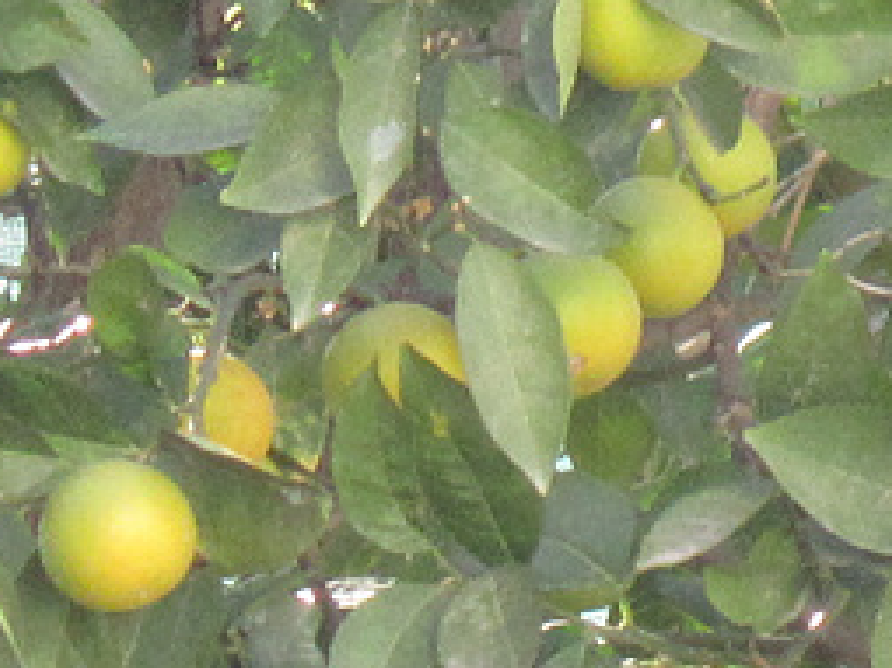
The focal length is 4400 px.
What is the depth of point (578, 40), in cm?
200.0
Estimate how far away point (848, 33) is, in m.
2.048
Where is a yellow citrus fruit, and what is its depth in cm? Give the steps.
Location: (117, 536)
Endpoints: (43, 557), (190, 512)
Apparent span = sqrt((190 - 43)**2 + (557 - 512)**2) = 154 px
Physical span ~ 6.7 cm
Distance from the camera = focal length * physical span / apparent span = 4400 * 6.7 / 154 = 191.4 cm
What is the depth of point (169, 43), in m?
2.351
